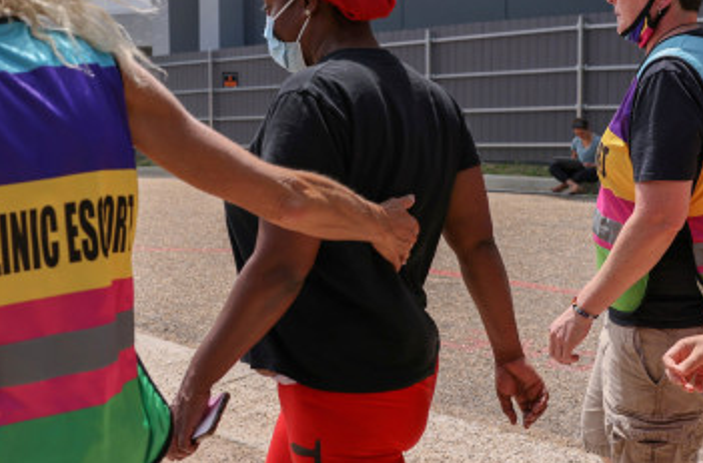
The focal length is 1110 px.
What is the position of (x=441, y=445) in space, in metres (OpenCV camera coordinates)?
(0.38, 0.90, 4.81)

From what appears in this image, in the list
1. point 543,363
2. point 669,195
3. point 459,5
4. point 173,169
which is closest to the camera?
point 173,169

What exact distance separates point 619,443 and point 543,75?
18554mm

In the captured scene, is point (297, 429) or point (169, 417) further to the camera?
point (297, 429)

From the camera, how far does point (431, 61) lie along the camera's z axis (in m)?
22.9

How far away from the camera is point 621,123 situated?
3120mm

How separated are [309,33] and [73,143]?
3.15 ft

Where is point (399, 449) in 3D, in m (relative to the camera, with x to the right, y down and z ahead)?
(0.10, 0.47, 2.46)

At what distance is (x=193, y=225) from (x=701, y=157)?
10.2m

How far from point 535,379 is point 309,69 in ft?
3.29

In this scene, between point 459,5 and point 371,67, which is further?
point 459,5

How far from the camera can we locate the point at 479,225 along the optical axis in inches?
106

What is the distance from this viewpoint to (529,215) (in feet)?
43.9

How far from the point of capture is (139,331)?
7047 mm

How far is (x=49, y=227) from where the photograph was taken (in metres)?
1.68

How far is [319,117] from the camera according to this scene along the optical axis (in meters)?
2.32

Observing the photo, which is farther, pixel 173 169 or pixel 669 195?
pixel 669 195

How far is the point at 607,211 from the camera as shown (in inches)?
128

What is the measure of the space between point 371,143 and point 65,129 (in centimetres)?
83

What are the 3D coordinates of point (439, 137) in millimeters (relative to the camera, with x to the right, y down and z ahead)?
(201, -216, 2545)

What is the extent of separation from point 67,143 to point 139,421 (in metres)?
0.50

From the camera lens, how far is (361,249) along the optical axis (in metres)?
2.39

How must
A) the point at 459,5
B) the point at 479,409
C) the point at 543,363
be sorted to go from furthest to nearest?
the point at 459,5 > the point at 543,363 > the point at 479,409
